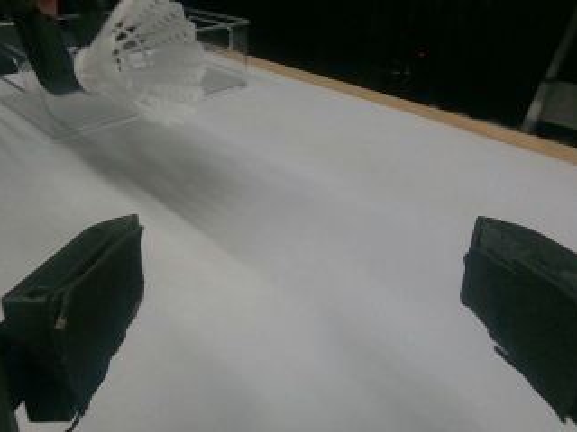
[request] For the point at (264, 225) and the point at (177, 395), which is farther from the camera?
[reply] The point at (264, 225).
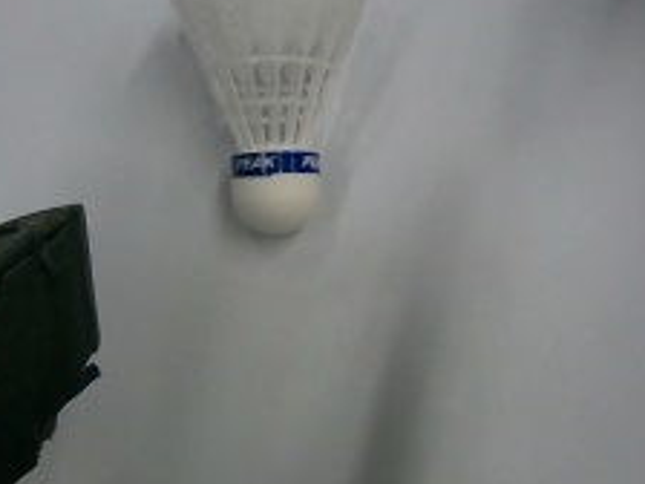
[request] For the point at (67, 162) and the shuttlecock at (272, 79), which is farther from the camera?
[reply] The point at (67, 162).
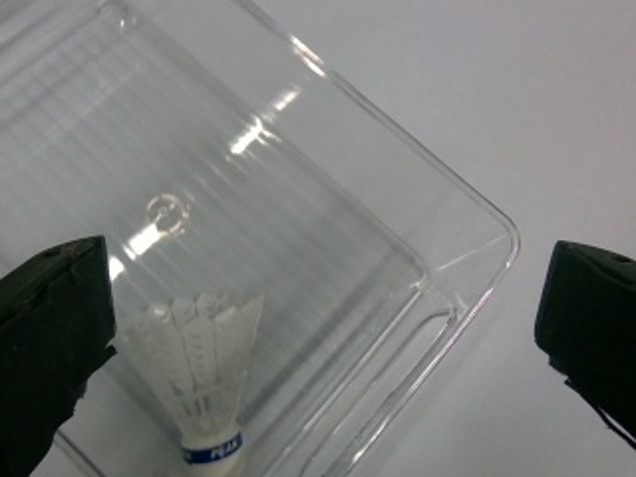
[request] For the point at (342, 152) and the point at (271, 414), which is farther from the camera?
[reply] The point at (342, 152).
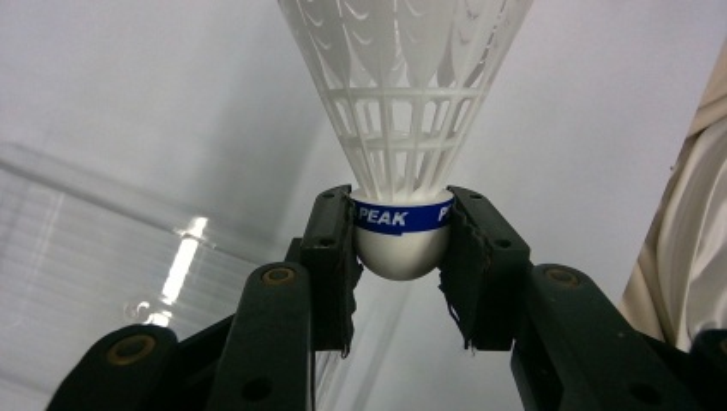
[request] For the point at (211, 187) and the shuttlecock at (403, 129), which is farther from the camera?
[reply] The point at (211, 187).
